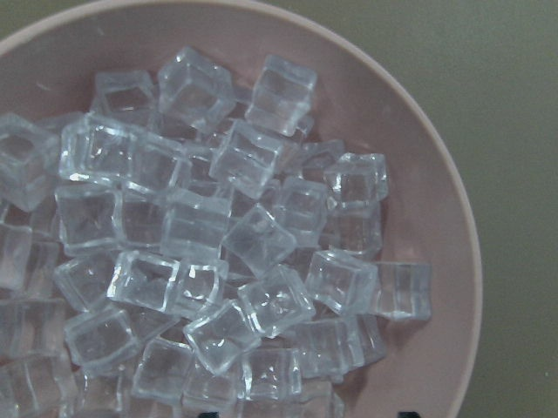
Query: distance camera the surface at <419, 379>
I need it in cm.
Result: 16.6 cm from the camera.
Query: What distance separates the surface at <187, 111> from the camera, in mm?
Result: I'd estimate 162 mm.
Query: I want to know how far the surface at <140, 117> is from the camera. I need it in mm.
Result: The camera is 161 mm from the surface at <140, 117>.
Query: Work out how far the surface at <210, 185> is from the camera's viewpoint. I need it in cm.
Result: 16.9 cm, roughly.
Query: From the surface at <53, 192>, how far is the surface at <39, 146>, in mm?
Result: Approximately 20 mm.
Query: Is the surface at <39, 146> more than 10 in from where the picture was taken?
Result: no
